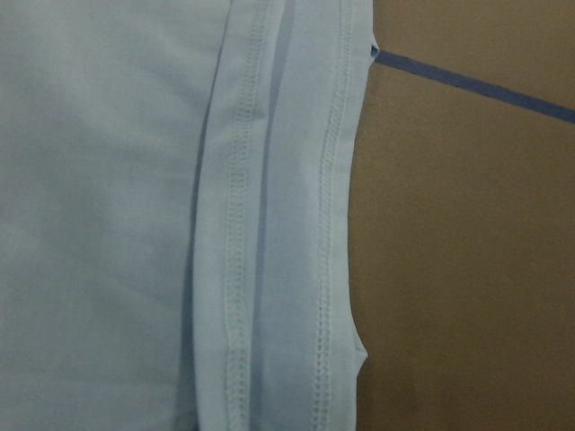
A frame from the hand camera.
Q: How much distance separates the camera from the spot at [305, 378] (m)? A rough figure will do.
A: Somewhere near 0.16 m.
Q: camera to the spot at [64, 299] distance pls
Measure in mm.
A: It's about 153 mm away.
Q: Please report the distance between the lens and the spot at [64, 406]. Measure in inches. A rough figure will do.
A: Roughly 6 in.
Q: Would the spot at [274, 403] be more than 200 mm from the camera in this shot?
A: no
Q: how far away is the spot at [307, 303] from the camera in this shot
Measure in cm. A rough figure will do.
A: It's 17 cm away.
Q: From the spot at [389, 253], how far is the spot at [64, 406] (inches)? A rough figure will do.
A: 6 in
